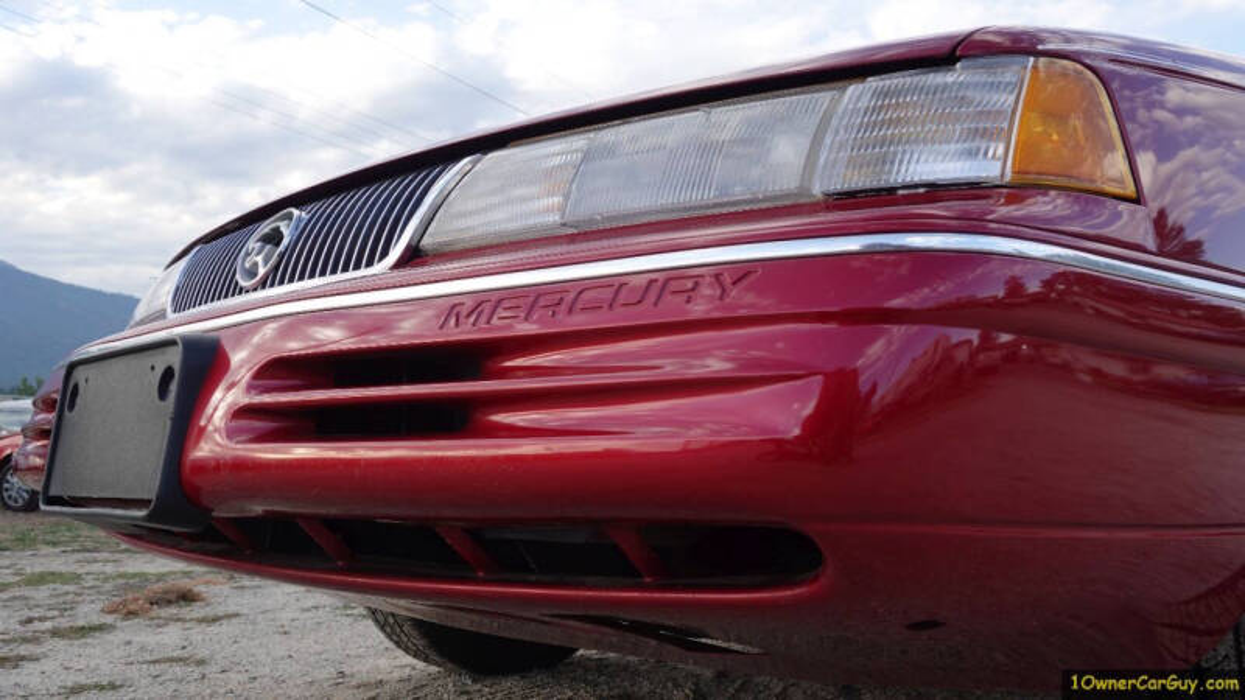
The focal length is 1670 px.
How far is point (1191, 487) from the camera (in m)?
1.395
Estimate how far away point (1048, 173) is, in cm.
140.1
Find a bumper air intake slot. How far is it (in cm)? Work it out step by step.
Location: (515, 551)
Edges: (128, 532), (819, 560)
Size in the image = √((819 - 128)² + (560 - 532)²) = 692 px
Actual size ≈ 64.7 cm
Distance = focal length · actual size / size in the image = 1670 · 64.7 / 692 = 156.1 cm
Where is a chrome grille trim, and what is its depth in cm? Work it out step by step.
Location: (326, 240)
Edges: (170, 302), (478, 159)
Size in the image = √((478 - 170)² + (302 - 159)²) = 340 px
Actual size ≈ 37.6 cm
Distance = focal length · actual size / size in the image = 1670 · 37.6 / 340 = 184.7 cm
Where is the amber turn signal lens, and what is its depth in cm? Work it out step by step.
Location: (1069, 134)
Edges: (1034, 63), (1099, 192)
Size in the image = √((1099 - 1034)² + (192 - 63)²) = 144 px
Actual size ≈ 12.4 cm
Distance = focal length · actual size / size in the image = 1670 · 12.4 / 144 = 143.8 cm
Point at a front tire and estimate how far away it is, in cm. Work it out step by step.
Location: (466, 647)
Edges: (372, 621), (567, 658)
Size in the image = √((567 - 372)² + (658 - 621)²) = 198 px
Actual size ≈ 26.8 cm
Distance = focal length · actual size / size in the image = 1670 · 26.8 / 198 = 226.0 cm
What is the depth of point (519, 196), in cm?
167.8
